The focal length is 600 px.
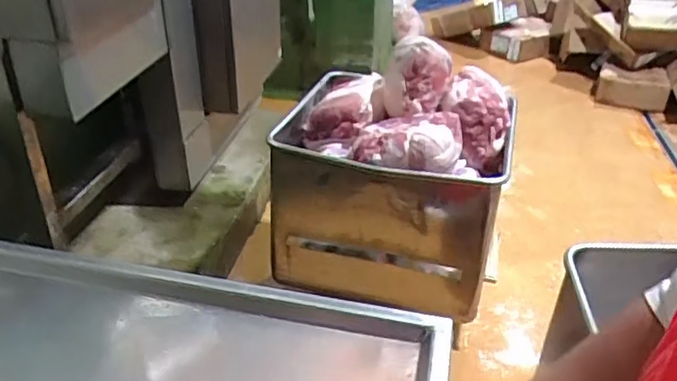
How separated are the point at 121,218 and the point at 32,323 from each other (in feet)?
3.833

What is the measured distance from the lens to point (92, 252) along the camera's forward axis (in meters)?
1.939

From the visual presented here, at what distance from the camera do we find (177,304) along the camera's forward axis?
90.0cm

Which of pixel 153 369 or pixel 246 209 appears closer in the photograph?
pixel 153 369

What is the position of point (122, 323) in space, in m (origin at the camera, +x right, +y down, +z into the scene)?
(-0.314, 0.194, 0.874)

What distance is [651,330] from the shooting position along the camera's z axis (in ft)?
1.405

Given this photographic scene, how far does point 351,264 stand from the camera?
1677 millimetres

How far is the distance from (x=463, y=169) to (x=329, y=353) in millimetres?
1027

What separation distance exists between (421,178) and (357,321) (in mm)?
713

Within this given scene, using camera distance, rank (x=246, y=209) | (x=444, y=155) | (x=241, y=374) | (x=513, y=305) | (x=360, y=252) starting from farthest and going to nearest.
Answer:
(x=246, y=209) → (x=513, y=305) → (x=360, y=252) → (x=444, y=155) → (x=241, y=374)

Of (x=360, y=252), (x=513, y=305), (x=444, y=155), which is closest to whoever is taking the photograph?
(x=444, y=155)

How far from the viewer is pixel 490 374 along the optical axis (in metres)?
1.839

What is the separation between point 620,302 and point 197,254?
1284mm

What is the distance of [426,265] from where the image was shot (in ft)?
5.216

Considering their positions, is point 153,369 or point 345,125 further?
point 345,125

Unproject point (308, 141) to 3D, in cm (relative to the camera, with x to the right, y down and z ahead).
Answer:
(-9.3, -15.2, 186.7)

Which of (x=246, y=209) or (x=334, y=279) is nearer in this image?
(x=334, y=279)

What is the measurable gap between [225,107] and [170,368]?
1.592 metres

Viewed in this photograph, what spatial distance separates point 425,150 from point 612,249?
0.487 meters

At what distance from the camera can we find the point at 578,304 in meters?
1.243

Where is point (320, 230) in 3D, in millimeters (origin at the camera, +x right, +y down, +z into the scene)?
(-50, 113, 1702)

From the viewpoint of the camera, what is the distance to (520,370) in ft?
6.075

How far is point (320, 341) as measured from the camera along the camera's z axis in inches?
33.48
